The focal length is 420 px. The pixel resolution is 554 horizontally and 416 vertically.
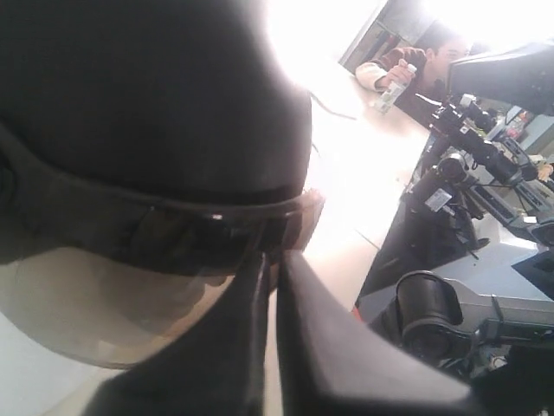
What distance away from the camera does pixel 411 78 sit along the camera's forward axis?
1.62 m

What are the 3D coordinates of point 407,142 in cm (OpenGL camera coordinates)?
(47.3, 16.3, -152.2)

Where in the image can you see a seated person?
[415, 68]

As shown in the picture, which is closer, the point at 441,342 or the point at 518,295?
the point at 441,342

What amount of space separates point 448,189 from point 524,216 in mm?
175

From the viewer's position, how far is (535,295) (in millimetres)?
1092

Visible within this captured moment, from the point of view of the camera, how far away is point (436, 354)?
0.48m

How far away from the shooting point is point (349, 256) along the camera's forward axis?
2.557 ft

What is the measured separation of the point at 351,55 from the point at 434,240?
1274 mm

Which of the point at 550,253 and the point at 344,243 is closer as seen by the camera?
the point at 344,243

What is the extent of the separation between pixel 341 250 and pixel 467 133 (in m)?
0.48

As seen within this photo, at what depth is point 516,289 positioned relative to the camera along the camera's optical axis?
1110mm

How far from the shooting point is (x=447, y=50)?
1.68 metres

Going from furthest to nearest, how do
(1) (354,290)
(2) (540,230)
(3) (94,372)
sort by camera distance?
(2) (540,230) > (1) (354,290) > (3) (94,372)

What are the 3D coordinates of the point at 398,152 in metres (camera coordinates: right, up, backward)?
(0.402, 0.114, -1.382)

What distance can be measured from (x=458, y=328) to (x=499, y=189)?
67.0cm

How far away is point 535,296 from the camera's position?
3.597 feet

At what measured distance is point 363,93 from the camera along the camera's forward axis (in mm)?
1749
